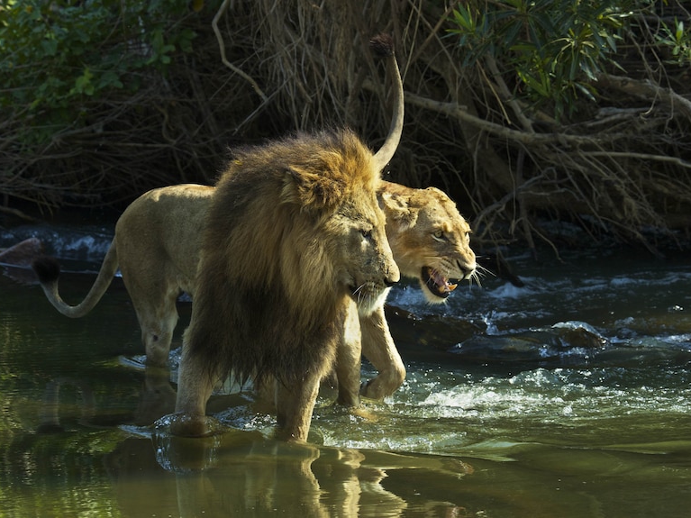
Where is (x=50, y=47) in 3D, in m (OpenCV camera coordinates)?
(-2.50, -1.79, 17.96)

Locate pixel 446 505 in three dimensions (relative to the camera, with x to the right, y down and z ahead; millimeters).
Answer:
(293, 717, 6152)

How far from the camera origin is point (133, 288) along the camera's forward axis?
11439 millimetres

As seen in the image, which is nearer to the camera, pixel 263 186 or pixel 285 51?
pixel 263 186

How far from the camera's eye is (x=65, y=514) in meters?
6.00

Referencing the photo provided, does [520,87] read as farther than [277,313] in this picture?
Yes

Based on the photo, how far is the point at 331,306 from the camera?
7.73 meters

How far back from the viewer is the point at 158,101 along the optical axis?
20721 mm

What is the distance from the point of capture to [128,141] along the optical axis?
21.8 metres

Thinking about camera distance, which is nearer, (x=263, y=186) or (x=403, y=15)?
(x=263, y=186)

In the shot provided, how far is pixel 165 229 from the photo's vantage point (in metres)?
11.1

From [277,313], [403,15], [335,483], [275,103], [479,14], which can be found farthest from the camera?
[275,103]

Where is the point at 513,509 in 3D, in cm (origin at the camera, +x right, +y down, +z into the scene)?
(48, 72, 605)

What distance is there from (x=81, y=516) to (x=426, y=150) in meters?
14.1

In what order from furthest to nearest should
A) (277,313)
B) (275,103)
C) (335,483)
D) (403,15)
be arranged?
(275,103) > (403,15) > (277,313) > (335,483)

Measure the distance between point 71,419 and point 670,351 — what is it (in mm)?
4792

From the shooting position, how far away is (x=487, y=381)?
11327 millimetres

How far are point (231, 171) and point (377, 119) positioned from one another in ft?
33.3

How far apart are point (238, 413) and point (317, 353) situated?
154 cm

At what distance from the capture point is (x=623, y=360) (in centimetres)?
1240

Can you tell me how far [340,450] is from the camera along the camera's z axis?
309 inches

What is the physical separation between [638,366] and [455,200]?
396 inches

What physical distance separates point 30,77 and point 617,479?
1367 centimetres
